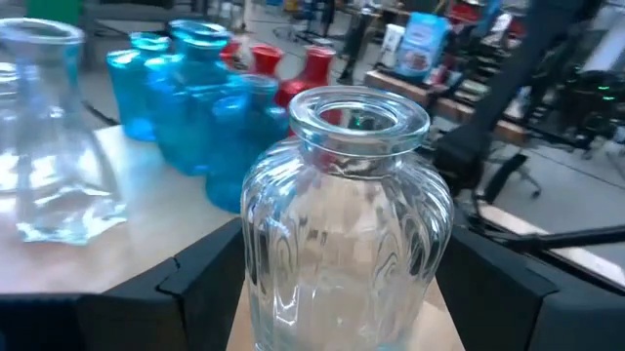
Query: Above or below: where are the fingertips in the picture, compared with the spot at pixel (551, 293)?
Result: above
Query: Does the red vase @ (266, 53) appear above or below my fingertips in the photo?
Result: above
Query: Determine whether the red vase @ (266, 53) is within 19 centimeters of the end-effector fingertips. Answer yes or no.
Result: no
